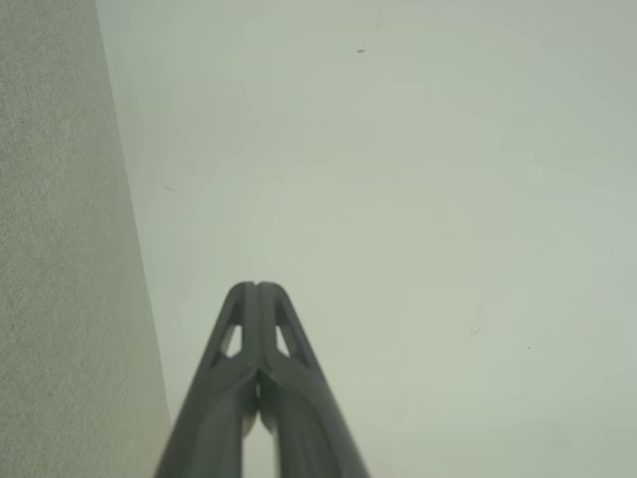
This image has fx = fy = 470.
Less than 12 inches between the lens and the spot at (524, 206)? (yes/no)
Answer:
no
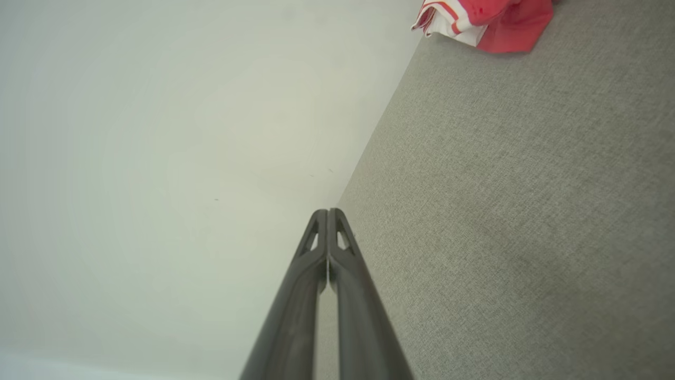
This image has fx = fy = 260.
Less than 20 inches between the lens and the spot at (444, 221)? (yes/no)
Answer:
yes
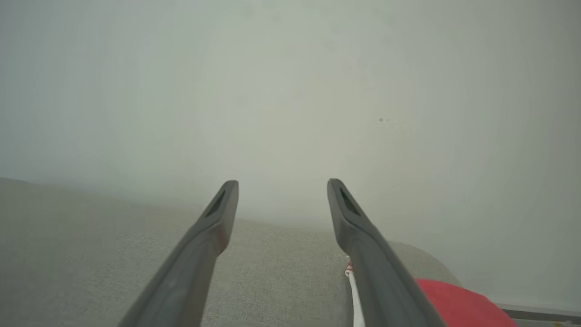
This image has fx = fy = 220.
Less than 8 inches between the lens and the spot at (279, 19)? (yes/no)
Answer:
no
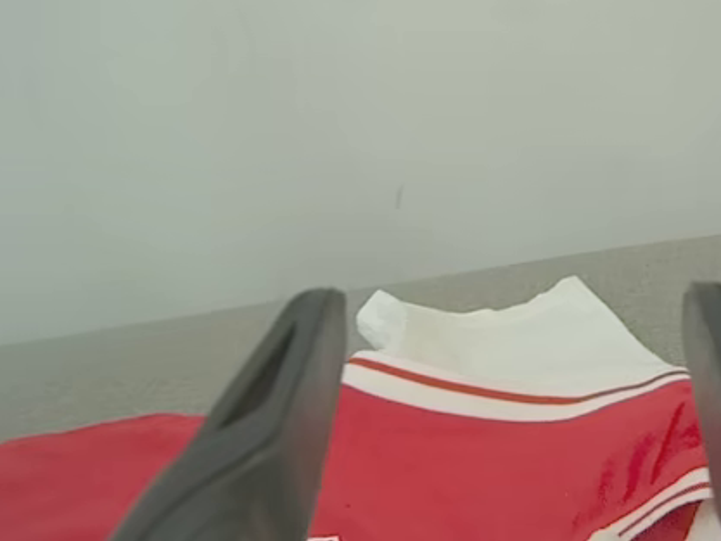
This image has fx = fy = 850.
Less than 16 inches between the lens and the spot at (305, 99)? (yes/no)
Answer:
no
